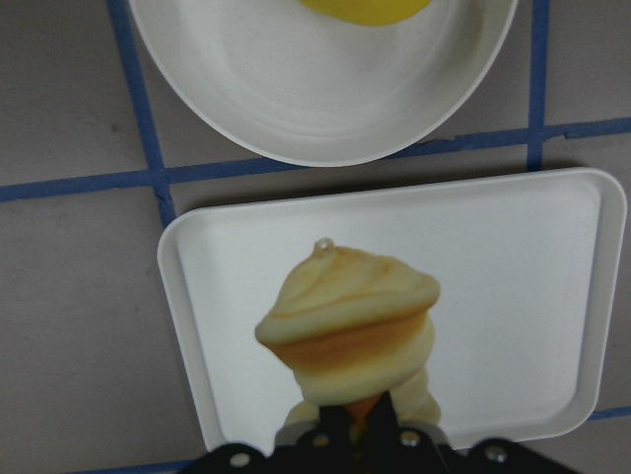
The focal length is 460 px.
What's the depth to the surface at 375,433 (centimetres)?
about 11.9 centimetres
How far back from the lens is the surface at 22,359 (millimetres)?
about 331 millimetres
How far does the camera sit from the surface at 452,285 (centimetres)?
about 32.4 centimetres
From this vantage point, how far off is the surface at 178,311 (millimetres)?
about 314 millimetres
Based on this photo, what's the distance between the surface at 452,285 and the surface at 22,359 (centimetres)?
about 31.4 centimetres
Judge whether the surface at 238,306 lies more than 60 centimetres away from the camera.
no
